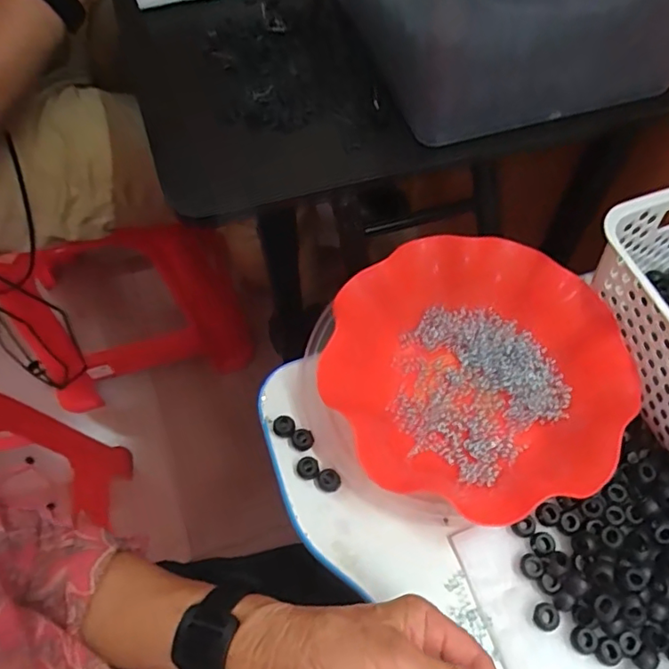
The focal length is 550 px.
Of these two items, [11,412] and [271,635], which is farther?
[11,412]

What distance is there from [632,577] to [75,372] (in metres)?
0.97

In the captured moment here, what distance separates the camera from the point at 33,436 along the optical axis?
807 millimetres

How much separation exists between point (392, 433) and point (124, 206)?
0.52m

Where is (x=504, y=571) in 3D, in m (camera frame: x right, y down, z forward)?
(0.124, 0.173, 0.386)

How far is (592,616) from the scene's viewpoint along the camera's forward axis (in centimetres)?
35.1

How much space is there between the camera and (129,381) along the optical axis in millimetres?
1234

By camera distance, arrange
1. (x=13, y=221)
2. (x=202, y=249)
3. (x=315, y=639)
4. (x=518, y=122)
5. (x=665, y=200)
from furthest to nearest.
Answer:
(x=202, y=249), (x=13, y=221), (x=518, y=122), (x=665, y=200), (x=315, y=639)

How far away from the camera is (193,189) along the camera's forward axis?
444mm

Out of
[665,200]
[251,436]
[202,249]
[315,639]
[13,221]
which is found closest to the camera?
[315,639]

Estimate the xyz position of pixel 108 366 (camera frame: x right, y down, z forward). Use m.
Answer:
(-0.436, 0.066, 1.102)

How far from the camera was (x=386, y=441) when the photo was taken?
16.08 inches

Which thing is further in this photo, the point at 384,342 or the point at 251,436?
the point at 251,436

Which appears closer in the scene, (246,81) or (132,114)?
(246,81)

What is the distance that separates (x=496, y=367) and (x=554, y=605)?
0.18 meters

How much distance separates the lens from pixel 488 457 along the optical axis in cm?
42.0

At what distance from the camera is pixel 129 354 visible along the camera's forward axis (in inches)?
43.07

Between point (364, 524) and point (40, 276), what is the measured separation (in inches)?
50.96

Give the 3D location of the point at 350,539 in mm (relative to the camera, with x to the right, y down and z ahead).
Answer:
(12, 154, 406)

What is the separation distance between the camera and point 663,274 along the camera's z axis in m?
0.49

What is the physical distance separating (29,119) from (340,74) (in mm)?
426

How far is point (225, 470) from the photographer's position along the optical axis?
130.4 cm

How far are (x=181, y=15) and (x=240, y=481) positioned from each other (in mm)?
985
